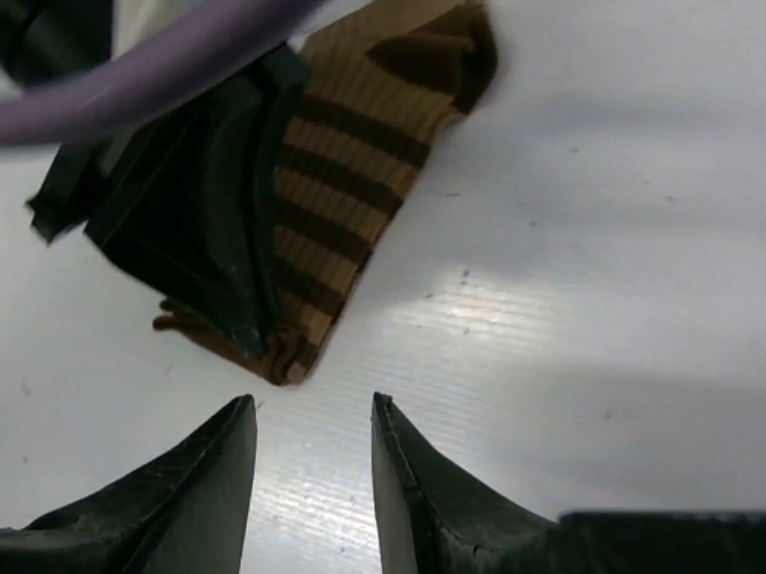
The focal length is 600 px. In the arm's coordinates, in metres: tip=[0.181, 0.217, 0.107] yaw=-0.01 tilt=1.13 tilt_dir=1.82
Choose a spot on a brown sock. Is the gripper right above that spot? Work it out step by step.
Brown sock: at (402, 67)
Spot straight below the gripper: (442, 428)
Error right in the image ≈ -0.009 m
Error up in the image ≈ 0.154 m
Image right, in the arm's axes = (cos(yaw), sin(yaw)) = (cos(-0.01), sin(-0.01)) = (1.000, -0.010)
Image up, in the arm's axes = (-sin(yaw), cos(yaw)) = (0.010, 1.000)
Move = error right · image right + error up · image up = -0.009 · (1.000, -0.010) + 0.154 · (0.010, 1.000) = (-0.007, 0.154) m
Target = tip + move = (0.181, 0.217) + (-0.007, 0.154) = (0.174, 0.371) m
Length of the move = √((-0.007)² + 0.154²) = 0.154 m
Lined up (within 0.02 m)? 0.154 ≥ 0.02, so no
